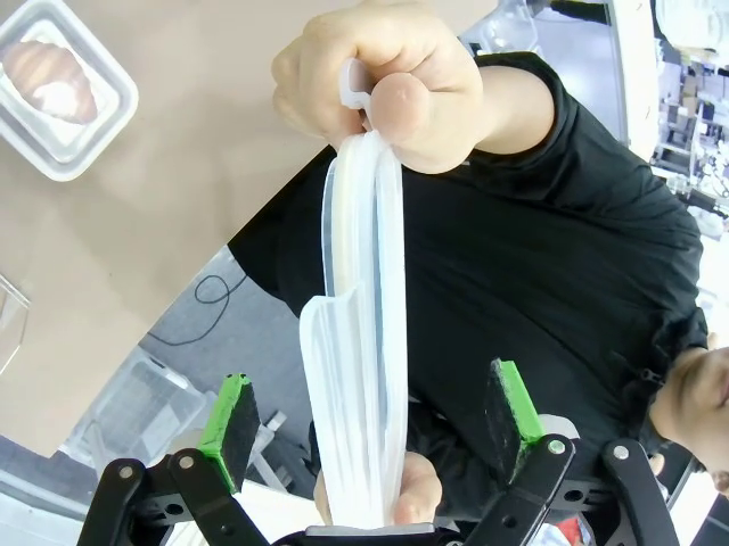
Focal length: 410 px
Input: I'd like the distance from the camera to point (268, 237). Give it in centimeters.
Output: ~65.0 cm.
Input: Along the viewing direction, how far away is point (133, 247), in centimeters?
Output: ~46.7 cm.
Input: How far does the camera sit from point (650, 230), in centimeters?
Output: ~37.9 cm.
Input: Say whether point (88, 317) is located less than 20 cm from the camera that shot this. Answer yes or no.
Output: No.
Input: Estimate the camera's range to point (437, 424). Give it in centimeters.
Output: ~44.9 cm.
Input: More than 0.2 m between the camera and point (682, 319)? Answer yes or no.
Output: Yes.
